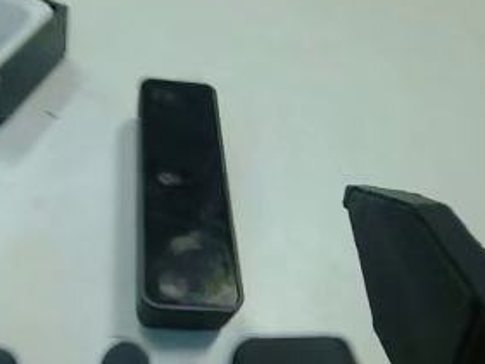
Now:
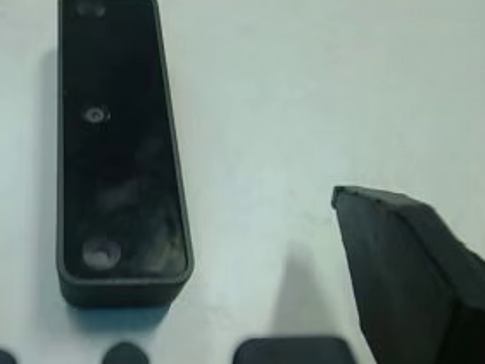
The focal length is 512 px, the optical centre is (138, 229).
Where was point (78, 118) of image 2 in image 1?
[155, 180]
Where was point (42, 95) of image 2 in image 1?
[121, 159]
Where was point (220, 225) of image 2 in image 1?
[264, 272]
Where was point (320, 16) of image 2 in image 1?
[351, 105]
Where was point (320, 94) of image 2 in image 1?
[349, 170]
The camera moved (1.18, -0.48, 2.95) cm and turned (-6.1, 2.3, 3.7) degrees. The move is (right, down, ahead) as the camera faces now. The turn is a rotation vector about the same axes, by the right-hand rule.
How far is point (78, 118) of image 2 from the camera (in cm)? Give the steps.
Match in image 1: (155, 180)
Lens distortion: small
Corrected for the turn = (155, 180) rotated by (6.1, -2.3, -3.7) degrees = (130, 124)
Shift in x = 130 − 78 = 52 px
Pixels from centre = 130 − 138 = -8 px
Depth = (focal length × move right − pixels from centre × move ahead) / shift = (512 × 1.18 − (-8) × 2.95) / 52 = (604.16 − (-23.6)) / 52 = 627.76 / 52 = 12.1 cm
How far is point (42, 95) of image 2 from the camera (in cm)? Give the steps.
Match in image 1: (121, 159)
Lens distortion: small
Corrected for the turn = (121, 159) rotated by (6.1, -2.3, -3.7) degrees = (93, 104)
Shift in x = 93 − 42 = 51 px
Pixels from centre = 93 − 138 = -45 px
Depth = (focal length × move right − pixels from centre × move ahead) / shift = (512 × 1.18 − (-45) × 2.95) / 51 = (604.16 − (-132.75)) / 51 = 736.91 / 51 = 14.4 cm
